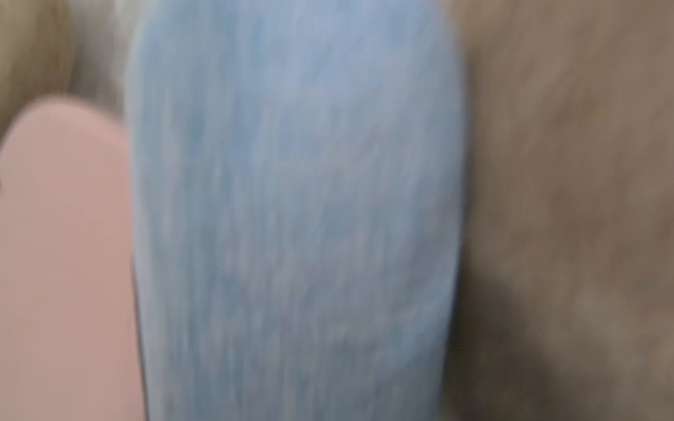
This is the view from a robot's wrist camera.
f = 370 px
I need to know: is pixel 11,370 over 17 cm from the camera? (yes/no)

no

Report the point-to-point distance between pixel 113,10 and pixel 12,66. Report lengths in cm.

around 3.4 cm

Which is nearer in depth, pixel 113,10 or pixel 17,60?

pixel 17,60

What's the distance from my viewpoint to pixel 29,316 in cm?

around 7.3 cm

